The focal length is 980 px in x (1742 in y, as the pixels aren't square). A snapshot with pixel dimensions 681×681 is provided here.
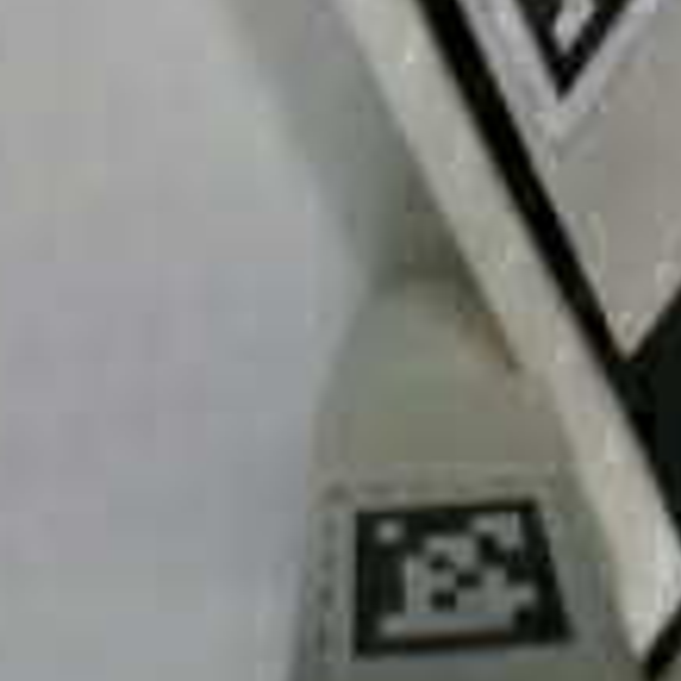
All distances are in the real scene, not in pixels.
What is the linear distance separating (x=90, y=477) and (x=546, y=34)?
3.34 inches

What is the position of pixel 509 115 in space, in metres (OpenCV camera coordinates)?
(0.025, -0.019, 0.147)

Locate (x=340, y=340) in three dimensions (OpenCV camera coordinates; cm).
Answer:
(0.0, 0.0, 15.8)

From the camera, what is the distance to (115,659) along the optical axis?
0.168 m

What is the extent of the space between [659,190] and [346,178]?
0.049 m

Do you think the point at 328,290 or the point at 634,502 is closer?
the point at 634,502

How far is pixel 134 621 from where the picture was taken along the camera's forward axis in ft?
0.549

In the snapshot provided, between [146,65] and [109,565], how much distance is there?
47mm

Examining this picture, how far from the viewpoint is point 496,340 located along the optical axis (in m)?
0.132

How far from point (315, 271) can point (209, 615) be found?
3.8 cm

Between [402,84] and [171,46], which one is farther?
[171,46]

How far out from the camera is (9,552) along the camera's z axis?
16.6 centimetres

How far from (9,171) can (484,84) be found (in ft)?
0.241

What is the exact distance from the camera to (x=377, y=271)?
0.156 metres

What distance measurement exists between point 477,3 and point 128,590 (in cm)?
8.2

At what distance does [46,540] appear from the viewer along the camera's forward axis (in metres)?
0.166

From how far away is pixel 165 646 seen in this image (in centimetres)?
16.8

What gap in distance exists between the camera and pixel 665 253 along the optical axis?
0.417 ft

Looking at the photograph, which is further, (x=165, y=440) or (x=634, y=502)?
(x=165, y=440)

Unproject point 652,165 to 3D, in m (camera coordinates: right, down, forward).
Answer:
(0.041, -0.013, 0.126)

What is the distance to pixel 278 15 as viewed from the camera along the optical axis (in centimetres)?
15.1
